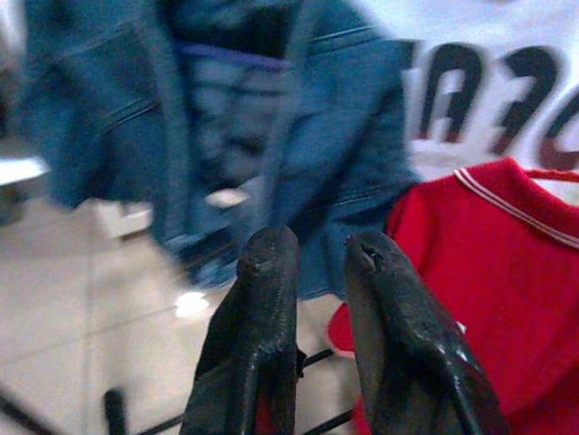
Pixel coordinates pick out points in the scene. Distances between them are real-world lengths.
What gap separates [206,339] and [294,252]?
28mm

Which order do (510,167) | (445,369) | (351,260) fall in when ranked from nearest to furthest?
(445,369) → (351,260) → (510,167)

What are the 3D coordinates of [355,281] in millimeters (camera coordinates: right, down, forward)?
(14, 14, 83)

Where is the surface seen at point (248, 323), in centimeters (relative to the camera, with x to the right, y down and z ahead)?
(-0.8, 1.8, 6.3)

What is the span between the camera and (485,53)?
1.186ft

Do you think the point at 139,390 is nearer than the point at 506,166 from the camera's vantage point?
No

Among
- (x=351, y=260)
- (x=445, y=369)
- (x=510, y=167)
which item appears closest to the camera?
(x=445, y=369)

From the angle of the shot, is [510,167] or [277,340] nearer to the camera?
[277,340]

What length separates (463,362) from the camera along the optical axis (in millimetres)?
58

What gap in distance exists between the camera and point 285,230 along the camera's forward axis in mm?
92

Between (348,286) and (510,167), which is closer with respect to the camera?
(348,286)

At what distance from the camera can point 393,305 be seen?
0.07 metres

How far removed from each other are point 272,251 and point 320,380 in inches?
33.21

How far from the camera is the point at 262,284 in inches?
2.74

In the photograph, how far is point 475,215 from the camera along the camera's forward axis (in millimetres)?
327

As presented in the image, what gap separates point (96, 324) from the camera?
3.044 ft

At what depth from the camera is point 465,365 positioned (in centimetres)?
5.8

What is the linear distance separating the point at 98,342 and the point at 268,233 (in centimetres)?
98.5

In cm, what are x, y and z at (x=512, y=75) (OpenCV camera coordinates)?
(21.8, -14.2, 36.5)

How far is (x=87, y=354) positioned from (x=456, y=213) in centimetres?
90.7

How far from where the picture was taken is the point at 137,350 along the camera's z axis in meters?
0.88

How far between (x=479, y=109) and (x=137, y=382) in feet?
2.83
